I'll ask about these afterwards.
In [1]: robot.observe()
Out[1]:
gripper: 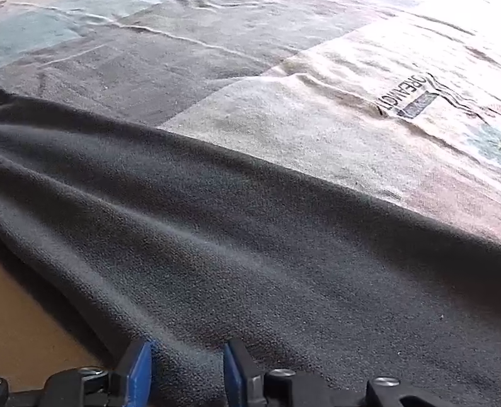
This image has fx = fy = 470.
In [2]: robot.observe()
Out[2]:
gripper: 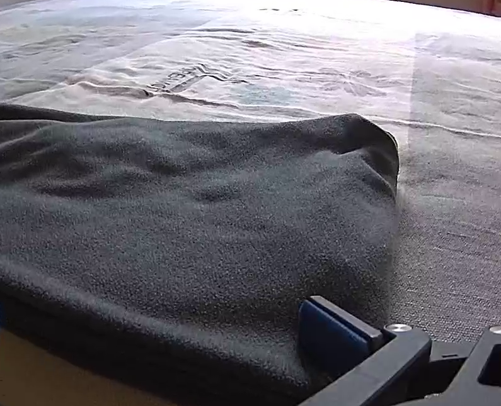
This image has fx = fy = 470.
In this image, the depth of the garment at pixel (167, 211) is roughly 21.4 cm.
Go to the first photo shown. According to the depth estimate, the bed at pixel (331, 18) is 54.1 cm from the camera.
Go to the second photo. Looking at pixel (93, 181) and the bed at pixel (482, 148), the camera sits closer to pixel (93, 181).
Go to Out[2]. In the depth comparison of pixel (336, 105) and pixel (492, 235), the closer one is pixel (492, 235).
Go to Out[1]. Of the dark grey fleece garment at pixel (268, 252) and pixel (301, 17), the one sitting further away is pixel (301, 17).
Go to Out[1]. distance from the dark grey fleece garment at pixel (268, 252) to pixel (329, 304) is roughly 4.2 cm
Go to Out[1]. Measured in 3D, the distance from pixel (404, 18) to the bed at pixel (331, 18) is 11.4 cm.
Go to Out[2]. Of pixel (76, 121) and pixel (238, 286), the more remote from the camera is pixel (76, 121).
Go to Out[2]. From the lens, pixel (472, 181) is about 28.5 cm away.
